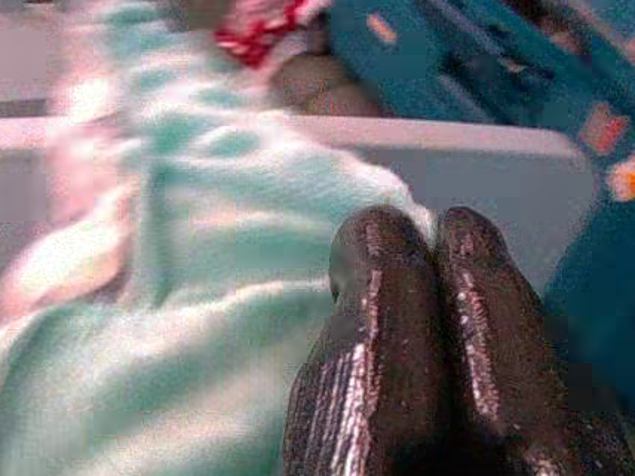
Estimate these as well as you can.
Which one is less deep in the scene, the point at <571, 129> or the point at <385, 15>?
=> the point at <571, 129>
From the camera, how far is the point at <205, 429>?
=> 3.8 in
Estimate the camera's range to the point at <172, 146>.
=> 5.4 in
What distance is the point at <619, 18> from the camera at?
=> 14.1 in
